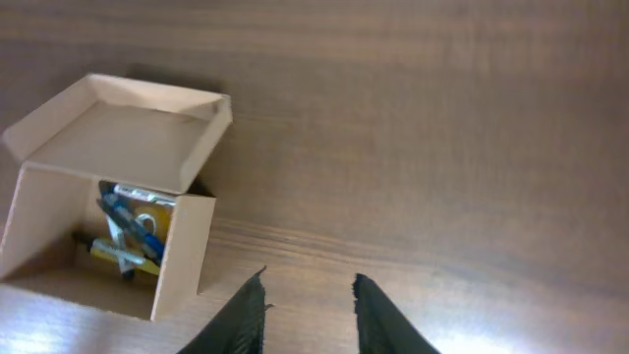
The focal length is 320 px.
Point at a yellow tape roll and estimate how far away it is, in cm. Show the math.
Position in the image: (151, 215)
Opposite edges: (148, 228), (164, 208)
Apparent size = √((164 - 148)² + (228 - 208)²) = 26 px
Physical size ≈ 3.4 cm
Depth = focal length · physical size / apparent size = 320 · 3.4 / 26 = 41.8 cm
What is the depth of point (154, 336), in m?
0.426
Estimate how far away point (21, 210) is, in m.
0.362
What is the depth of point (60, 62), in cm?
47.4
